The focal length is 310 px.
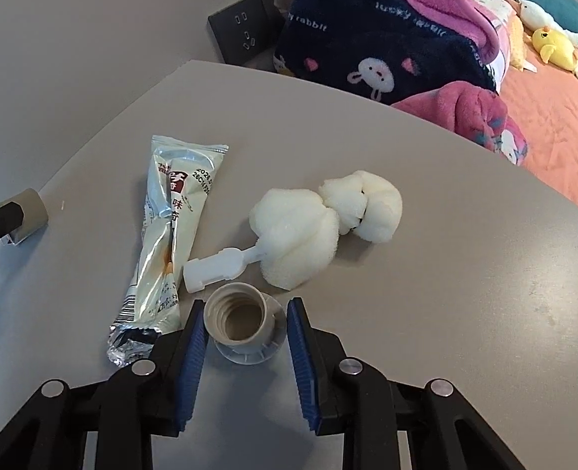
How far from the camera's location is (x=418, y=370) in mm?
116

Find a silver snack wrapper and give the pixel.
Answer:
[166,241]

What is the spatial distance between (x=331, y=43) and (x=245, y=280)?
29.6 centimetres

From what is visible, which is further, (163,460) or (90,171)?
(90,171)

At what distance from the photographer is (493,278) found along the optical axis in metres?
0.129

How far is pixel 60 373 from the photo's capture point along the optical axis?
0.136 m

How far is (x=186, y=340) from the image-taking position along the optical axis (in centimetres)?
8.8

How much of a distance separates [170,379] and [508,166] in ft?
0.699

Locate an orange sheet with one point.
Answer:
[574,135]

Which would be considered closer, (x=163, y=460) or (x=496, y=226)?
(x=163, y=460)

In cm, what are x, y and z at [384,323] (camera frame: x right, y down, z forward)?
(4.4, 3.9, 13.0)

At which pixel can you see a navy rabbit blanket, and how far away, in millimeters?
(368,25), 273 millimeters

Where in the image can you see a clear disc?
(242, 321)

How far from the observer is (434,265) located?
0.139 metres

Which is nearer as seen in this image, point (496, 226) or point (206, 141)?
point (496, 226)

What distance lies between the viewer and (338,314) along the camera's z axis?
0.445 ft

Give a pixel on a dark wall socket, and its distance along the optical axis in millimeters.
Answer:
(242, 30), 327 millimeters

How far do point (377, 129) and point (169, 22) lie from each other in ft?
0.832

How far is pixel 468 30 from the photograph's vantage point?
23.9 centimetres

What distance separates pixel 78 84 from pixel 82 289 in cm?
20.2

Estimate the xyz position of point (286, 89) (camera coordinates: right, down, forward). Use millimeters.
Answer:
(0, -119, 233)

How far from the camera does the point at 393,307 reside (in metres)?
0.133
